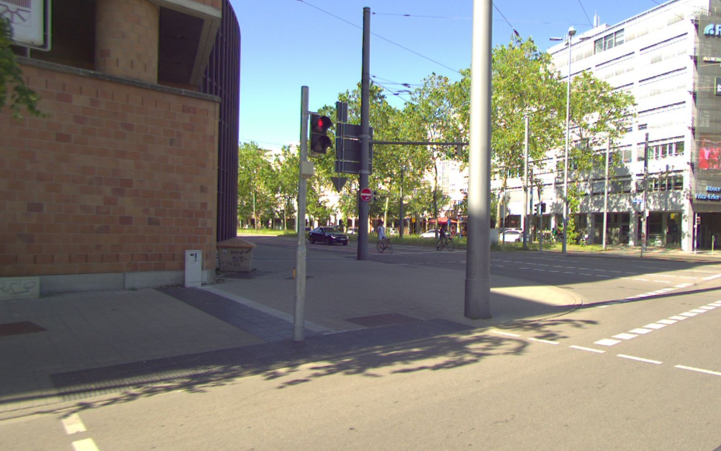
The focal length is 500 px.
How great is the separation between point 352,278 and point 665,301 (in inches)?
311

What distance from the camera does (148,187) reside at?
11700 mm

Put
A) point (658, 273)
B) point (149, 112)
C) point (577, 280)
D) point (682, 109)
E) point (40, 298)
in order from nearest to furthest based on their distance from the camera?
point (40, 298) → point (149, 112) → point (577, 280) → point (658, 273) → point (682, 109)

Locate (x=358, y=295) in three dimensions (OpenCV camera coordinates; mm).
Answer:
(-35, 1507, 11313)

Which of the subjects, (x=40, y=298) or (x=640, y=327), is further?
(x=40, y=298)

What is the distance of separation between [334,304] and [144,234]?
484 cm

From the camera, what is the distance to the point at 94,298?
9.88 meters

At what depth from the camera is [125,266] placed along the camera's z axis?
1141cm

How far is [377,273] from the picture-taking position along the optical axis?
16316 mm

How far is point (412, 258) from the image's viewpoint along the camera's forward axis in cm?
2505

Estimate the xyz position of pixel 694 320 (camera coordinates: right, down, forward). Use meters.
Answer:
(6.04, 1.65, 8.81)

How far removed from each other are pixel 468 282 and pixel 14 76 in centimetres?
724

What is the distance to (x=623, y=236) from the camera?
57.9m

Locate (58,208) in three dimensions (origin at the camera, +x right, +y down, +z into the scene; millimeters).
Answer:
(-6158, -326, 10603)

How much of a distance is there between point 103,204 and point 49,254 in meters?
1.41

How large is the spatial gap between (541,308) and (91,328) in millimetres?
8091

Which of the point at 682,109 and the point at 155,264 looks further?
the point at 682,109

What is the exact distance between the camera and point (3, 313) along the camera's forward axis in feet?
27.5

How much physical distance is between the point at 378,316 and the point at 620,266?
16866mm

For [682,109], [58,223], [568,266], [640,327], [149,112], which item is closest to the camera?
[640,327]

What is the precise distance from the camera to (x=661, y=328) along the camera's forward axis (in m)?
8.07

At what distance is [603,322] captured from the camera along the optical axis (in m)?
8.68

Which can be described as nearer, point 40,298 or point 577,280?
point 40,298
